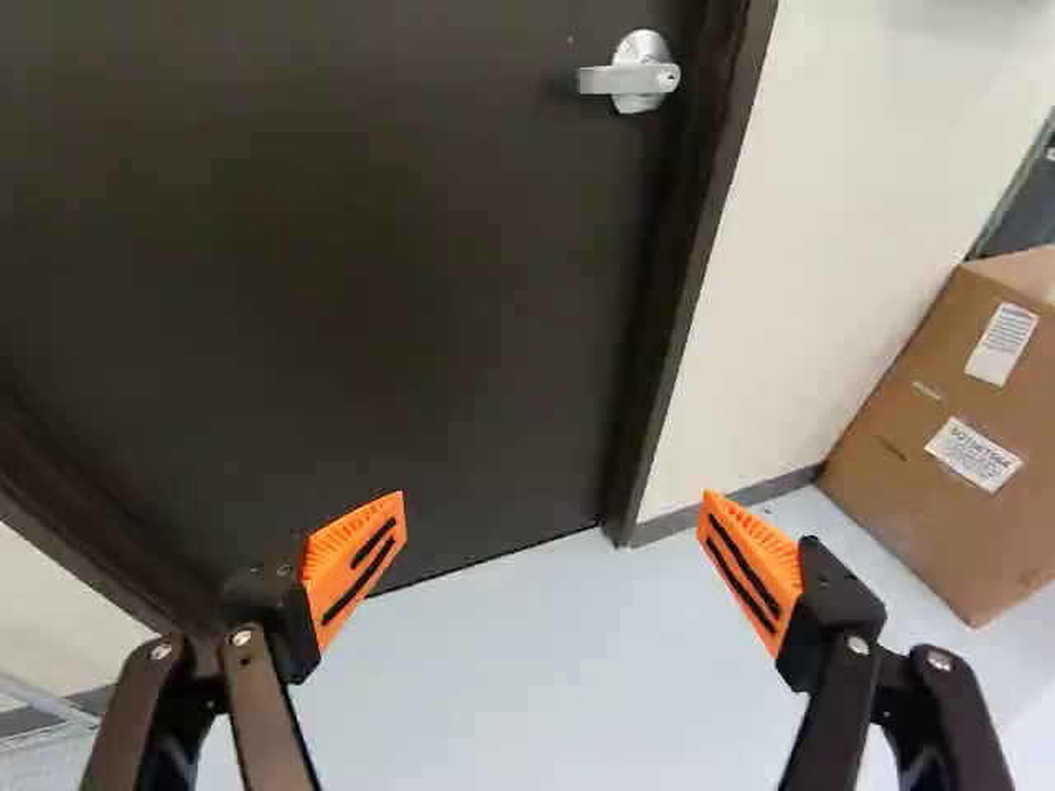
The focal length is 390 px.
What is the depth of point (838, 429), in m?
1.097
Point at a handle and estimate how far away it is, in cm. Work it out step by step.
Pixel: (635, 74)
Endpoints: (613, 54), (652, 109)
Size in pixels = sqrt((652 - 613)**2 + (109 - 54)**2) = 67 px
Actual size ~ 7.8 cm
Distance from the camera = focal length * actual size / size in pixels = 390 * 7.8 / 67 = 45.4 cm
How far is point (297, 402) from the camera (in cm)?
58.0
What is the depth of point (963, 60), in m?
0.505
